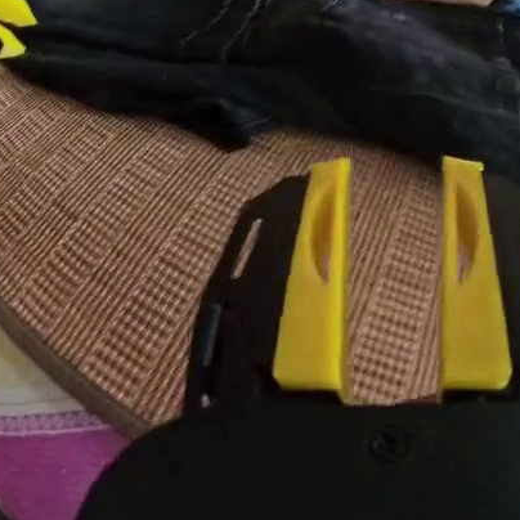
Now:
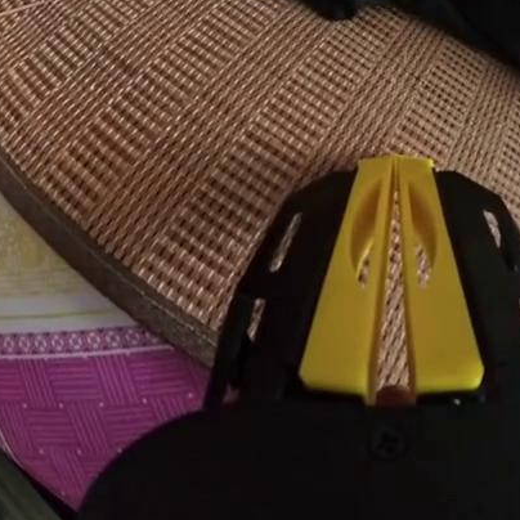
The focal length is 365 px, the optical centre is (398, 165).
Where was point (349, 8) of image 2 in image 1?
[242, 139]
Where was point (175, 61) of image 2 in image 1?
[106, 206]
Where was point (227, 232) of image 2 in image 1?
[145, 338]
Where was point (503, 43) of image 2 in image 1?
[389, 136]
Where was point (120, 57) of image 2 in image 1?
[66, 206]
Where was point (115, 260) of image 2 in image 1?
[66, 360]
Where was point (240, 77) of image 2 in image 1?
[154, 213]
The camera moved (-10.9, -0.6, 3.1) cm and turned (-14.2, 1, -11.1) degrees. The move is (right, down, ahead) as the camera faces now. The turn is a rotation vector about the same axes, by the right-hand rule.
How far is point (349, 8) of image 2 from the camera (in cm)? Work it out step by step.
Match in image 1: (242, 139)
Lens distortion: too large to triangulate
Estimated depth: about 30.2 cm
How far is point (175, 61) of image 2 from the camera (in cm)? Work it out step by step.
Match in image 1: (106, 206)
Lens distortion: too large to triangulate
Estimated depth: about 23.5 cm
